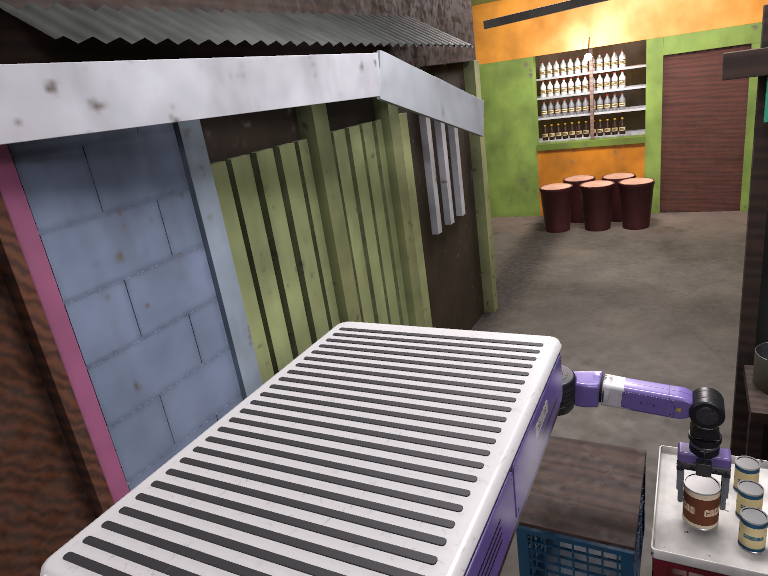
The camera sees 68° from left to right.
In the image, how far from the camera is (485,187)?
4747mm

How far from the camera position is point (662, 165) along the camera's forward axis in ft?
23.322

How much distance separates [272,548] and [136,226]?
1354mm

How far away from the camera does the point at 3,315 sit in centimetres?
145.9

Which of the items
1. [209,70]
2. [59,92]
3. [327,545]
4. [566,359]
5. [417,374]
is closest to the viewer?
[327,545]

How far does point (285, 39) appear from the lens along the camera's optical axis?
2.028m

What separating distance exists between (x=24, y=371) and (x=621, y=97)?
737.3cm

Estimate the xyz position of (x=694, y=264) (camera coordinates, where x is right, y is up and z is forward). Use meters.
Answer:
(2.975, 0.225, 5.501)

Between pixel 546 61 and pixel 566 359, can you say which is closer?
pixel 566 359

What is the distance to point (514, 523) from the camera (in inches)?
31.72

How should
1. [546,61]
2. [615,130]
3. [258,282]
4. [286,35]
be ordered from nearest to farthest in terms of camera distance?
1. [286,35]
2. [258,282]
3. [615,130]
4. [546,61]

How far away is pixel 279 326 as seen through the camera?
2.483 metres

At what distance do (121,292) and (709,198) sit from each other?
23.617 feet

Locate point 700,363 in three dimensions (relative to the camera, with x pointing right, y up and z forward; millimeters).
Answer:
(2111, -504, 3829)

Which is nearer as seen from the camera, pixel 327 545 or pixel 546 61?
pixel 327 545

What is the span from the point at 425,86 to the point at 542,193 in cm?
467.6

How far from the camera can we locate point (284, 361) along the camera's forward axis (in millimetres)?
2523

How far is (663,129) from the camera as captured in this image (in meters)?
6.962

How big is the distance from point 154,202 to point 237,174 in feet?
1.505

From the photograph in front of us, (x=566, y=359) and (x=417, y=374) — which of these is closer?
(x=417, y=374)

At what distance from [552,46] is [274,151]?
19.289 feet

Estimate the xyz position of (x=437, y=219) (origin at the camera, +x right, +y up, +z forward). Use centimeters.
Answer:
(36.9, 47.3, 396.5)

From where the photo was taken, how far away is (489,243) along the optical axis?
16.065 feet
